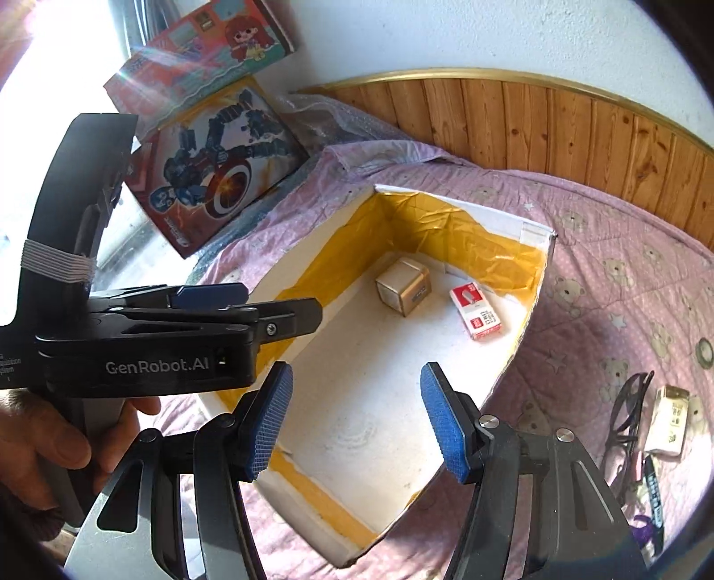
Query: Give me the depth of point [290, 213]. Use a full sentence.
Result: The scene depth at point [290, 213] is 57.9 centimeters.
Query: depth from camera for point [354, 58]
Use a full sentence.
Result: In camera coordinates, point [354, 58] has a depth of 50.0 centimeters.
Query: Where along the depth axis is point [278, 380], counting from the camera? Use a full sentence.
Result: Along the camera's viewing axis, point [278, 380] is 10.1 centimeters out.
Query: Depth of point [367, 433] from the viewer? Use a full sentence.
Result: Point [367, 433] has a depth from the camera of 25.4 centimeters.
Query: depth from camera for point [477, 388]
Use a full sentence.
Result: Point [477, 388] is at a depth of 25.2 centimeters.
